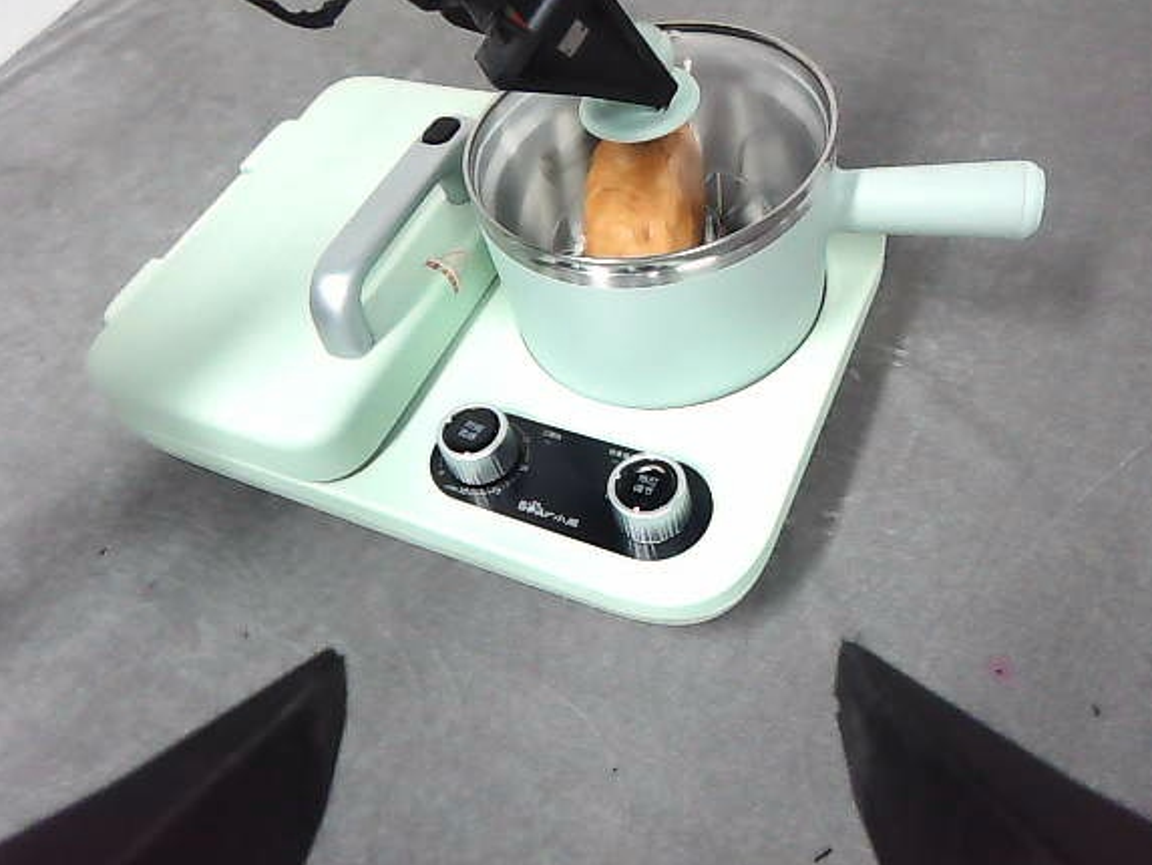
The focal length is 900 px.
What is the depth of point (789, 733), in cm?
37.7
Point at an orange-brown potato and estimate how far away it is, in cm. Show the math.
Pixel: (644, 192)
Edges: (586, 195), (702, 188)
Apparent span = √((702 − 586)² + (195 − 188)²) = 116 px
True span ≈ 5.1 cm
Depth = focal length × true span / apparent span = 900 × 5.1 / 116 = 39.6 cm
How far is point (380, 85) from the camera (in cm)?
54.5
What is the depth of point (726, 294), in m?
0.357
